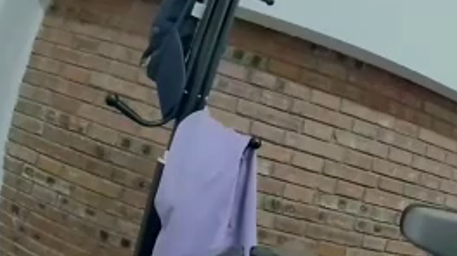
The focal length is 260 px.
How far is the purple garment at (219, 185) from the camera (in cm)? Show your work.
Physical size ~ 15.3 cm
Edge pixels: (160, 185), (255, 185)
Size in the image = 255 - 160 = 95 px
Distance from the camera = focal length * physical size / size in the image = 260 * 15.3 / 95 = 41.9 cm
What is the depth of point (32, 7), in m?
0.803
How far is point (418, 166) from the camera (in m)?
0.915
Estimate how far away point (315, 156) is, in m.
0.896
